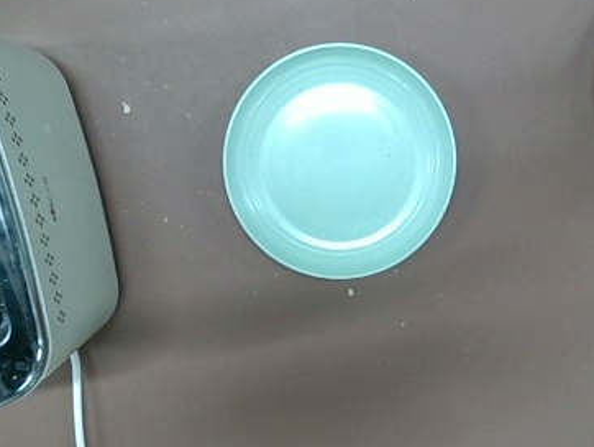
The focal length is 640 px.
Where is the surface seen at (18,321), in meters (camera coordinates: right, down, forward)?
(-0.172, 0.061, 0.405)

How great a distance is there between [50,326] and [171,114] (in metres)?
0.22

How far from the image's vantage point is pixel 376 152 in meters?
0.56

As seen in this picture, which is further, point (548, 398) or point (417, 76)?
point (548, 398)

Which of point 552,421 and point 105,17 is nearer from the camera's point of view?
point 105,17

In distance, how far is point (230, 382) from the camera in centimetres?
59.6

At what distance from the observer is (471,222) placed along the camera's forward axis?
1.886 ft

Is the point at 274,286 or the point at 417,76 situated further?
the point at 274,286

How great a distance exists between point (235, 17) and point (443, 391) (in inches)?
15.34

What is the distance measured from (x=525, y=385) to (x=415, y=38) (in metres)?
0.34

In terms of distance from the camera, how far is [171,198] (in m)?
0.57

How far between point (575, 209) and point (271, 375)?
0.32m

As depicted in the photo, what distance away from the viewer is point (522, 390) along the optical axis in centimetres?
59.4

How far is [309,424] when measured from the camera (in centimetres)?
60.1

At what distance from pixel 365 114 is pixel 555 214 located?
7.84 inches

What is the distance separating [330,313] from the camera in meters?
0.59

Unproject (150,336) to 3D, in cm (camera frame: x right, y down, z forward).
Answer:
(-13.4, 10.4, 59.1)

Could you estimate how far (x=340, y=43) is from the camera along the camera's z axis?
53.6cm

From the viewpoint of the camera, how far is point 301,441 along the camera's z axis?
1.977 feet

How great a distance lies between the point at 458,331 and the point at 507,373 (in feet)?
0.22

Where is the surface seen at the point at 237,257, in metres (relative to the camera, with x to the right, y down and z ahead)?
(-0.053, 0.031, 0.582)
